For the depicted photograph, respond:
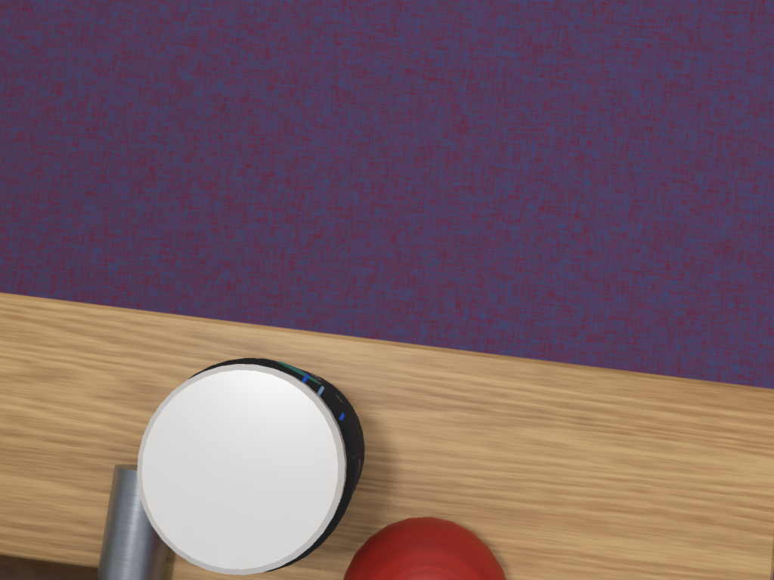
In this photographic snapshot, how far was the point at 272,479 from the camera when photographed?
11.31 inches

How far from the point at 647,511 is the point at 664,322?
65.0cm

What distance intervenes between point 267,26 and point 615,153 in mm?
417

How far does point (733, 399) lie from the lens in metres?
0.409

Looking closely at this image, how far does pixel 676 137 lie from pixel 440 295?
0.318m

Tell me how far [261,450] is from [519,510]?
0.157 m

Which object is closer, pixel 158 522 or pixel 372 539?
pixel 158 522

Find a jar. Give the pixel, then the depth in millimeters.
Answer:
(249, 465), 288 millimeters

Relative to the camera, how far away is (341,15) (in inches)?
42.01

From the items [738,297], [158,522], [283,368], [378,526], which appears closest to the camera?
[158,522]

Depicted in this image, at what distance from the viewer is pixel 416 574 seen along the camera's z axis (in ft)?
1.130

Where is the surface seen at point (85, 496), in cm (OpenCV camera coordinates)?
(-13.0, 8.9, 40.6)

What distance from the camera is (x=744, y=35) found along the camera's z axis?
1.061 m

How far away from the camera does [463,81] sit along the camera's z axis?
105.7 centimetres

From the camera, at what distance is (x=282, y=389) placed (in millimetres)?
291

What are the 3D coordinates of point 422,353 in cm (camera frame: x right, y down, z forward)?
(1.6, 2.8, 41.2)

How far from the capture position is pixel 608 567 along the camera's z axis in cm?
40.1
